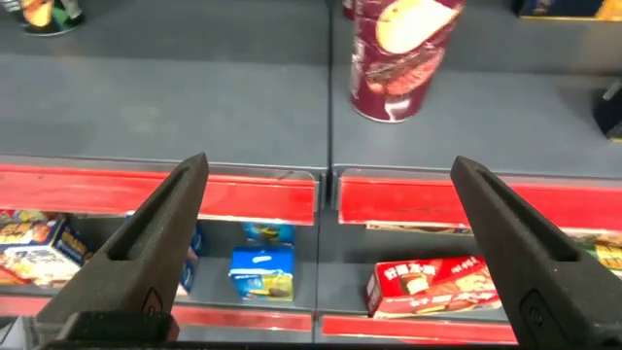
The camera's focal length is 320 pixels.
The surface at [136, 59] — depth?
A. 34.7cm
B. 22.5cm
A
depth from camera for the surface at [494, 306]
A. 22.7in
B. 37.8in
A
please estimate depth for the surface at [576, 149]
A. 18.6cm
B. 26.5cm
B
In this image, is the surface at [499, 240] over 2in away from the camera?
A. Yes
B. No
A
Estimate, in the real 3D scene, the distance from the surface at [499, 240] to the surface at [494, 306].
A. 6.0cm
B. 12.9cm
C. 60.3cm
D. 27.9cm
C
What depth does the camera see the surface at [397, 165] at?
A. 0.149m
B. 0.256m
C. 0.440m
B
